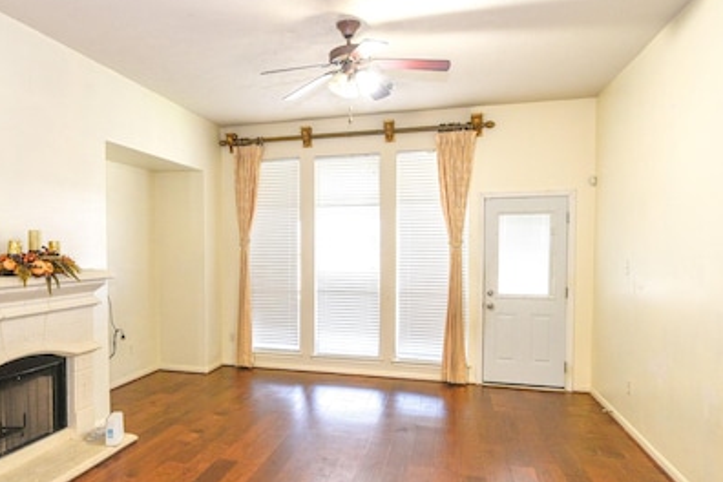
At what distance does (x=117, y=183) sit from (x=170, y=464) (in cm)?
310

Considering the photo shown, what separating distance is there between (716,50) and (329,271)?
3.73 m

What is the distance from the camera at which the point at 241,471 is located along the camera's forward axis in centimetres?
299

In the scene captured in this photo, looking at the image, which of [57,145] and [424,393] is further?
[424,393]

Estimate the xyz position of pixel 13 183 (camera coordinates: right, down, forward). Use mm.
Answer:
(-2238, -373, 2786)

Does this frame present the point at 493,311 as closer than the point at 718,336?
No

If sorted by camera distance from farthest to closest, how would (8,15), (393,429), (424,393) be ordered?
(424,393), (393,429), (8,15)

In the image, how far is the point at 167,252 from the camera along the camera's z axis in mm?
5421

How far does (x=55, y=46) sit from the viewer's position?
10.4 feet

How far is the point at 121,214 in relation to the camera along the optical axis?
4866 mm

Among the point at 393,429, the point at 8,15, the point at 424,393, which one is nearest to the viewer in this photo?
the point at 8,15

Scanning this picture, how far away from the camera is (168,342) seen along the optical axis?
543 centimetres

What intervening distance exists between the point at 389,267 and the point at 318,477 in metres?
2.78

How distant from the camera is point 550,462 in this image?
3.44 m

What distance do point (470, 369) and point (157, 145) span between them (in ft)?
13.0

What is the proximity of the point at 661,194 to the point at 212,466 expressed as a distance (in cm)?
356

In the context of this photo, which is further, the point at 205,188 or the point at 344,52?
the point at 205,188

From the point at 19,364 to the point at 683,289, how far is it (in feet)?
13.9

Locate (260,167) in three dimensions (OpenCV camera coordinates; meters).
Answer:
(-1.24, -0.87, 5.62)

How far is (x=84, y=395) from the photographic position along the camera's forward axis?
3308mm

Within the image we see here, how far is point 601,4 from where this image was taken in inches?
129

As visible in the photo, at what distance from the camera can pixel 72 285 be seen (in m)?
3.08

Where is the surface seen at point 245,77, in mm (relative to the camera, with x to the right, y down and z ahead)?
(-1035, -1413, 4119)
